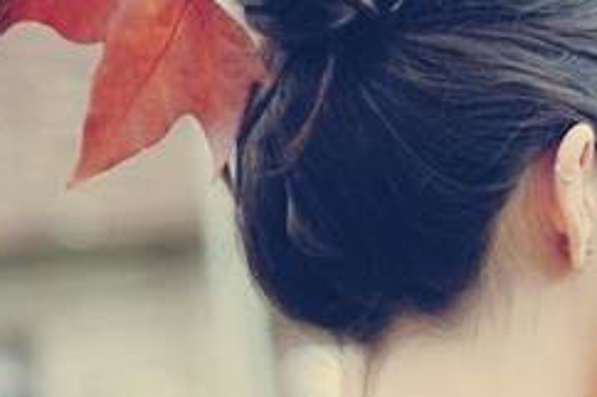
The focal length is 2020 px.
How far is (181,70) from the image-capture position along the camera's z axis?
4.00ft

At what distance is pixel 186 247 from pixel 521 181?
1077 cm

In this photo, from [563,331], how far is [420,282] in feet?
0.29

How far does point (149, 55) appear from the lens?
1231mm

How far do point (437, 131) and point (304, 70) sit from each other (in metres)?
0.10

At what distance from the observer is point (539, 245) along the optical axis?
3.72 feet

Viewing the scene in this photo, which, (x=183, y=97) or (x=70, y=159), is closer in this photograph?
(x=183, y=97)

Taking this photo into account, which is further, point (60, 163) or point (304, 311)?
point (60, 163)

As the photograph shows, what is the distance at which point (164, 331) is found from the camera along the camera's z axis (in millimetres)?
12086

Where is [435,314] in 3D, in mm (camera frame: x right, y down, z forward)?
(77, 65, 1140)

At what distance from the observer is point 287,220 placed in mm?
1172

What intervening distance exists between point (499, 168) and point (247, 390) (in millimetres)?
11261

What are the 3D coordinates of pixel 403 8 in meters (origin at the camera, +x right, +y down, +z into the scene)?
(0.06, -0.11, 1.14)

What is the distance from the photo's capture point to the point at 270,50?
1211mm

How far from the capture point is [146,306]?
12.0 metres

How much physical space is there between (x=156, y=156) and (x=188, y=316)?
1043mm

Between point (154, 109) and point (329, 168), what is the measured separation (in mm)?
154

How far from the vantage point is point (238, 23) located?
123cm

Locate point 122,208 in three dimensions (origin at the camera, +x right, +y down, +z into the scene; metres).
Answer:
(-1.00, 0.06, 11.52)

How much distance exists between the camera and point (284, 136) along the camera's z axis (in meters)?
1.17

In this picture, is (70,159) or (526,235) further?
(70,159)
